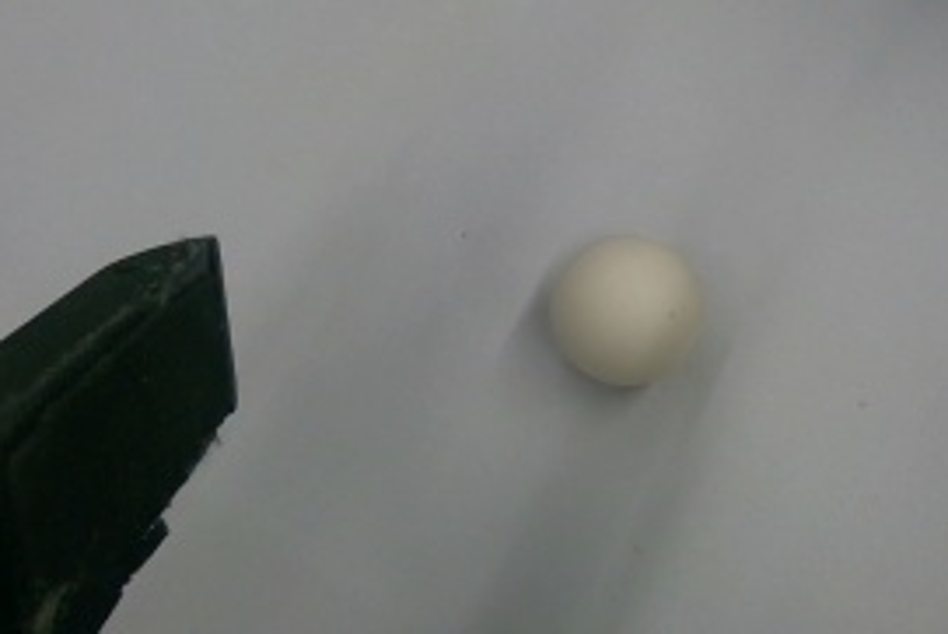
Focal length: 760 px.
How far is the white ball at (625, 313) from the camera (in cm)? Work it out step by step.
Real size ≈ 3.9 cm
Opposite edges: (574, 365), (680, 258)
Size in pixels = √((680 − 574)² + (365 − 258)²) = 151 px
Depth = focal length × real size / size in pixels = 760 × 3.9 / 151 = 19.6 cm
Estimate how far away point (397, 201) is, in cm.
24.9
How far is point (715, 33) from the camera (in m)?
0.268
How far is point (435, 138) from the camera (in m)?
0.259
